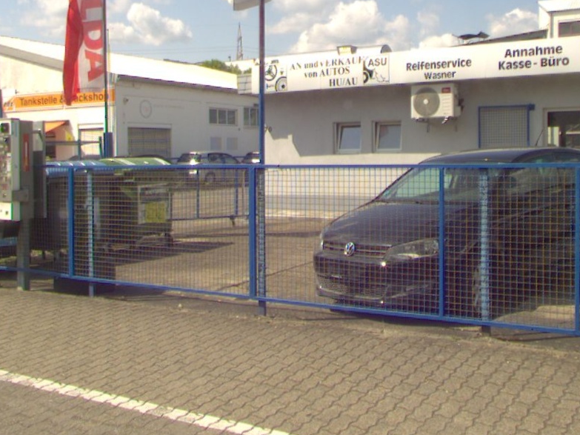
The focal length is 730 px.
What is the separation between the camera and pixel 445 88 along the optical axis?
14368 mm

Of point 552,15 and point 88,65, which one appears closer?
point 88,65

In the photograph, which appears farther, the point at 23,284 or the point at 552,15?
the point at 552,15

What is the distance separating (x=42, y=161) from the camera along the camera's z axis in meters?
7.86

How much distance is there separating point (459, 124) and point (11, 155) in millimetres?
9822

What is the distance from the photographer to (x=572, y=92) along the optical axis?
13678 millimetres

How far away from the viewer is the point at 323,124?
16.5 m

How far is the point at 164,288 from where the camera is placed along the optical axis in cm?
821

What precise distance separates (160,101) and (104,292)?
25.0 meters

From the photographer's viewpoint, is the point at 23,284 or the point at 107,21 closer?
the point at 23,284

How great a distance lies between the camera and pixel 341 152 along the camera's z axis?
1643 centimetres

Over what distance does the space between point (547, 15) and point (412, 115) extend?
66.6 metres

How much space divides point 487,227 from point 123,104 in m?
26.5

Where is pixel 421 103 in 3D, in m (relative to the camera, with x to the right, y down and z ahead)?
(2.67, -2.23, 14.63)

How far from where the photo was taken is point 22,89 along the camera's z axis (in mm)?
32756

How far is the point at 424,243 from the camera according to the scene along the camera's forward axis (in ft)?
19.5

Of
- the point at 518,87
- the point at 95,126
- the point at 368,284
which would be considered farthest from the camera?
the point at 95,126

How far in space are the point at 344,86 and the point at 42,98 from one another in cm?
2073

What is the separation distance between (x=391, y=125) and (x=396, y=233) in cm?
1034

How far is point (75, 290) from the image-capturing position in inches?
309

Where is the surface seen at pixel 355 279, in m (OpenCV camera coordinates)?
(0.54, 0.48, 6.04)

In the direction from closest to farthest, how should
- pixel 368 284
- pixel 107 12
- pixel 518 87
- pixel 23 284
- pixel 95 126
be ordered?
pixel 368 284
pixel 23 284
pixel 107 12
pixel 518 87
pixel 95 126

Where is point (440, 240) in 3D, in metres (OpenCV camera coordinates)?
(1.27, 0.18, 6.17)
